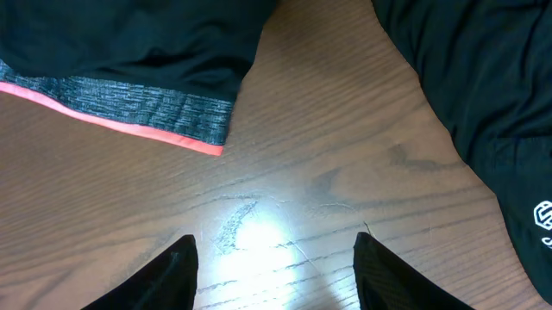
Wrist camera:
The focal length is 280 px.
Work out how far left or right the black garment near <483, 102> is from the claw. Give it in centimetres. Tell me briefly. My estimate is 17 cm to the right.
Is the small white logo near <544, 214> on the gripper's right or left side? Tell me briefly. right
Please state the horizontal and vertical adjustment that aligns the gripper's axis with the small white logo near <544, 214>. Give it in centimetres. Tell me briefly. You'd move 22 cm to the right and 7 cm down.
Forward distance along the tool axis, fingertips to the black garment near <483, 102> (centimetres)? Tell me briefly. Roughly 15 cm ahead of the tips.
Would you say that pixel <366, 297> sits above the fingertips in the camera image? No.
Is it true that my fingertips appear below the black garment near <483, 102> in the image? Yes.
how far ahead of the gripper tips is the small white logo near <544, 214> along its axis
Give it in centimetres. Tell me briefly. 12 cm.
